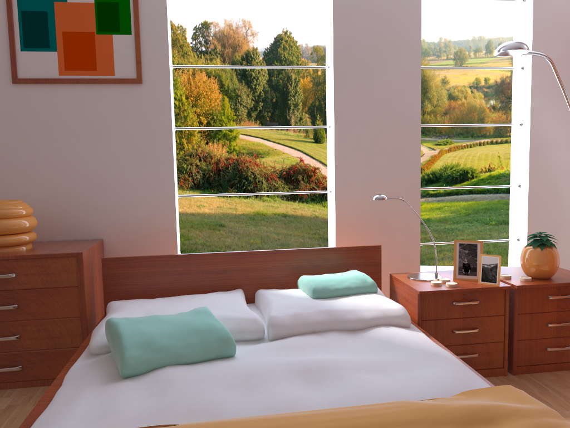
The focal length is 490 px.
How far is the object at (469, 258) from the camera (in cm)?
236.2
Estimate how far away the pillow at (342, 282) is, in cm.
235.8
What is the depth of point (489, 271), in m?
2.253
